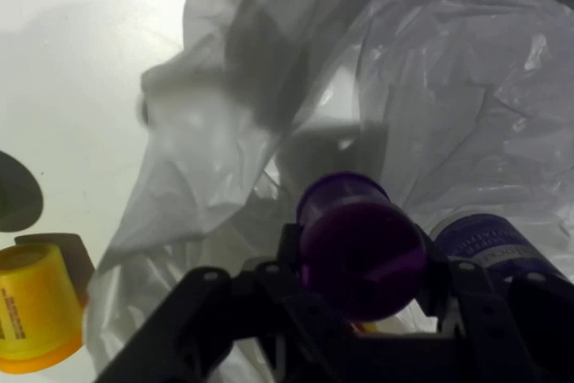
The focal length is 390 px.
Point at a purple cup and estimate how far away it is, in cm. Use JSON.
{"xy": [363, 249], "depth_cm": 13.5}
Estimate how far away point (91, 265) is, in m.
0.23
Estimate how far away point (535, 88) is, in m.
0.18
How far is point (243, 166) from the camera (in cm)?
12.1
